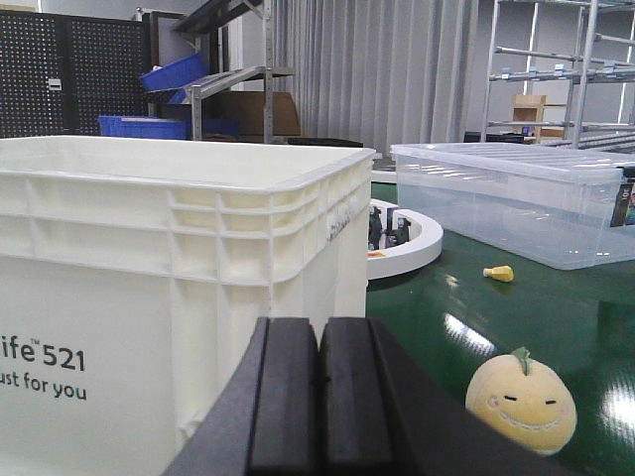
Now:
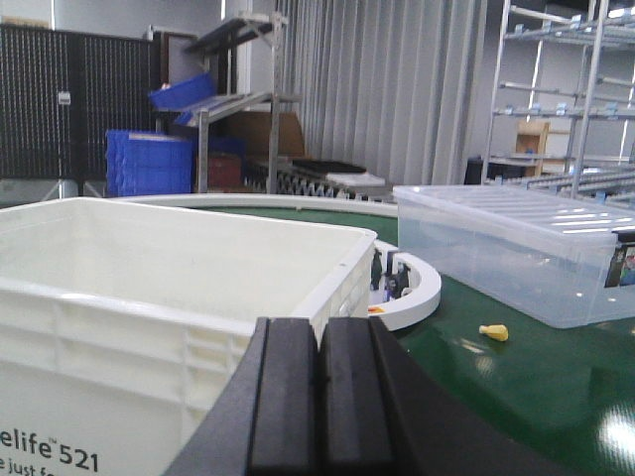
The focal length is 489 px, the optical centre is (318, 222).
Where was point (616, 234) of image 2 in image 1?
[621, 169]
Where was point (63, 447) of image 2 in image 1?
[46, 347]
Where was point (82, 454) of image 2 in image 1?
[67, 353]
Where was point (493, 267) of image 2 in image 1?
[495, 214]
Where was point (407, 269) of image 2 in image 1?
[407, 223]
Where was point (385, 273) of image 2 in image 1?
[385, 231]
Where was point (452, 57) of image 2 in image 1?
[447, 23]
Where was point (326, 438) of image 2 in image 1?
on the gripper
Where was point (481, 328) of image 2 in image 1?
[485, 271]
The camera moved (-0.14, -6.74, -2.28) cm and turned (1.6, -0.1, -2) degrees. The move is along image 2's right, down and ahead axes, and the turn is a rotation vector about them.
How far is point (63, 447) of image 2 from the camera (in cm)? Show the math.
In image 1: (46, 347)
Lens distortion: small
Corrected for the turn = (46, 347) rotated by (-1.6, 0.1, 2) degrees = (41, 352)
Shift in y = 352 - 447 = -95 px
Pixels from centre = 352 - 222 = 130 px
Depth = (focal length × move down - pixels from centre × move ahead) / shift = (489 × (-6.74) - 130 × (-2.28)) / (-95) = (-3295.86 - (-296.4)) / (-95) = -2999.46 / (-95) = 31.6 cm
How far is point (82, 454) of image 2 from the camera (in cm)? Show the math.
In image 1: (67, 353)
Lens distortion: small
Corrected for the turn = (67, 353) rotated by (-1.6, 0.1, 2) degrees = (61, 359)
Shift in y = 359 - 454 = -95 px
Pixels from centre = 359 - 222 = 137 px
Depth = (focal length × move down - pixels from centre × move ahead) / shift = (489 × (-6.74) - 137 × (-2.28)) / (-95) = (-3295.86 - (-312.36)) / (-95) = -2983.5 / (-95) = 31.4 cm
